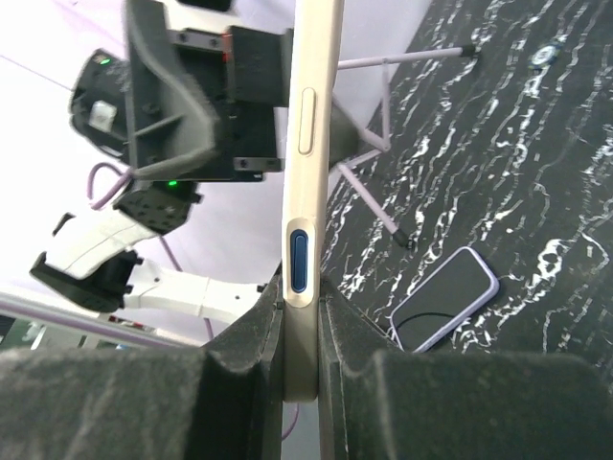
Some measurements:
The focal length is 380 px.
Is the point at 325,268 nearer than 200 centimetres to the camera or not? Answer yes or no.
Yes

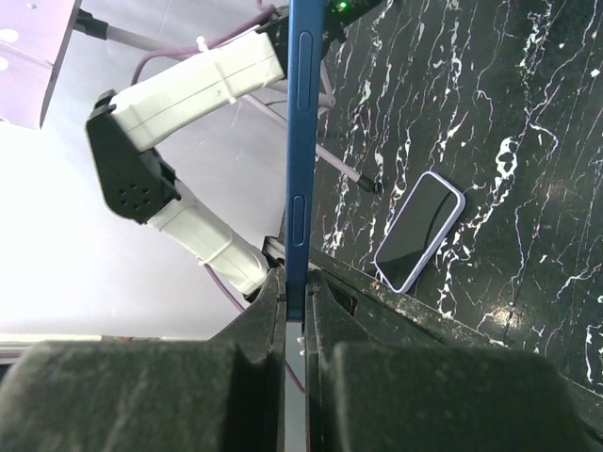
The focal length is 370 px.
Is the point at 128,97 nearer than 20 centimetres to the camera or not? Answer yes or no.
No

